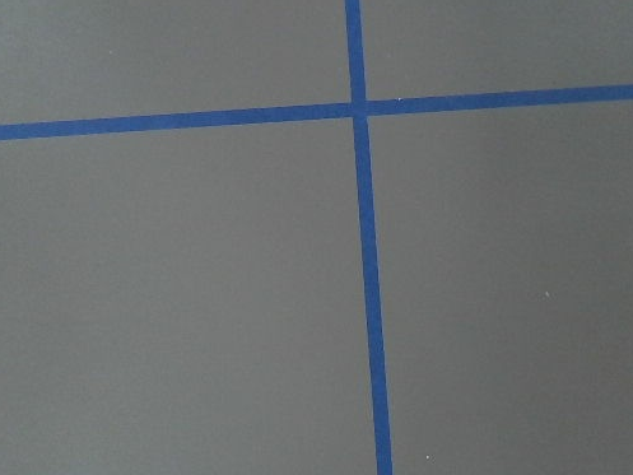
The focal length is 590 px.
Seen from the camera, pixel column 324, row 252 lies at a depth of 40 cm.
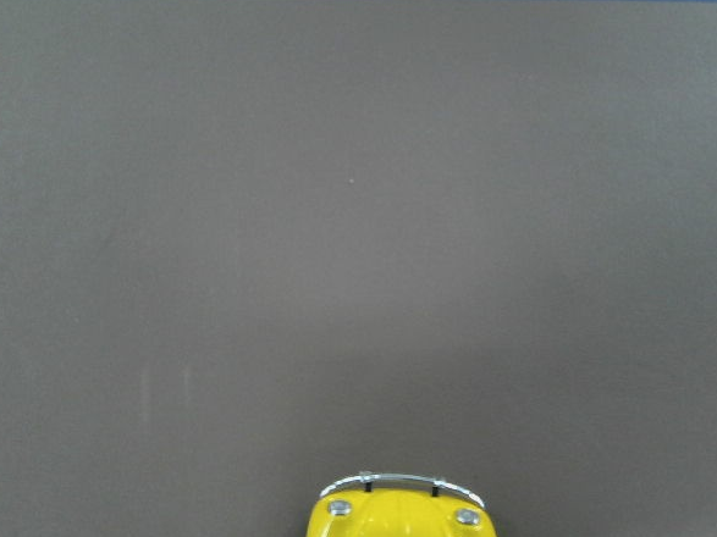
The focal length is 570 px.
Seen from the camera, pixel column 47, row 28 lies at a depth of 20 cm.
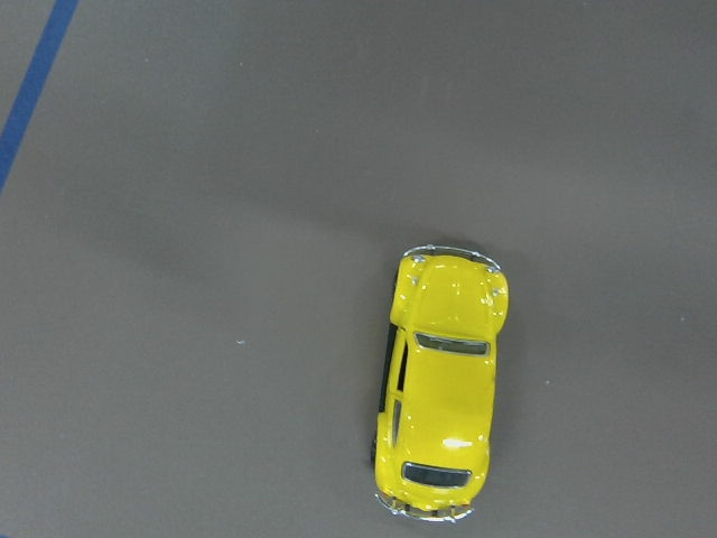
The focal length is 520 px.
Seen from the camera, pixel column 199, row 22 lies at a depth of 25 cm.
